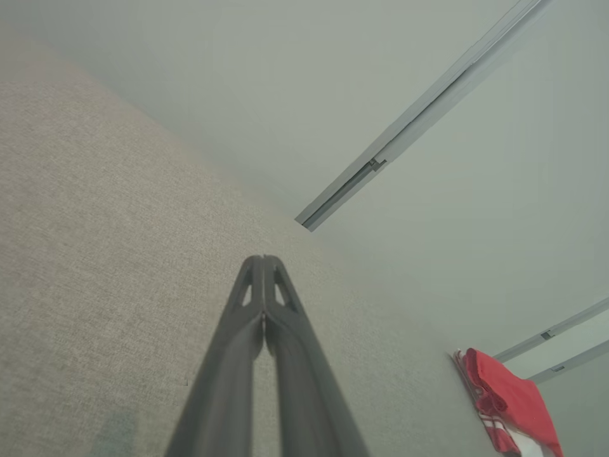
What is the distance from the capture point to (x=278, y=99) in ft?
2.122

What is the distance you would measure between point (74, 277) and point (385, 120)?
678 millimetres

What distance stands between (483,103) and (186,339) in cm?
79.0

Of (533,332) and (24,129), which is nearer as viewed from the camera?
(24,129)

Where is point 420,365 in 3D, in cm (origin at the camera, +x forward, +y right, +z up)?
(42.9, 15.9, -18.9)

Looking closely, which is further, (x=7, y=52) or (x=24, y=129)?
(x=7, y=52)

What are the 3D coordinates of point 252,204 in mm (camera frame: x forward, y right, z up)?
(392, -67, 30)

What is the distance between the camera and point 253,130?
672 mm

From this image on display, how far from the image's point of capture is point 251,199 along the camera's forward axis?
0.402 m

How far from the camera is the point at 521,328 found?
115.7cm

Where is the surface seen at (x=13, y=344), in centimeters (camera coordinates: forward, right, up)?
(12.1, -13.3, -5.3)

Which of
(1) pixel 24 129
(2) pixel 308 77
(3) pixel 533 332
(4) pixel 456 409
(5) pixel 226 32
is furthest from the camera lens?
(3) pixel 533 332

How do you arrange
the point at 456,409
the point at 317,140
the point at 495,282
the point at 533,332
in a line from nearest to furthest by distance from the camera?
the point at 456,409
the point at 317,140
the point at 495,282
the point at 533,332

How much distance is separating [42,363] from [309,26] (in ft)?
2.128

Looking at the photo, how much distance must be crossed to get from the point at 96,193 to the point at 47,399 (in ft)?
0.475

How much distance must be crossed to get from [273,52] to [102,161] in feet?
1.529

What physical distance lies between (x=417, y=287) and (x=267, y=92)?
734 millimetres

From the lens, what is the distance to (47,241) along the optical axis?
16.3 cm

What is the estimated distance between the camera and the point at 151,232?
22.7 centimetres

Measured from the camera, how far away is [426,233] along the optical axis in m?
0.893

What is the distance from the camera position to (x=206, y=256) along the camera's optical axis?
9.97 inches

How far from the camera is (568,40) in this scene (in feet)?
2.177

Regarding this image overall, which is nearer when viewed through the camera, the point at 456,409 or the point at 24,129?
the point at 24,129
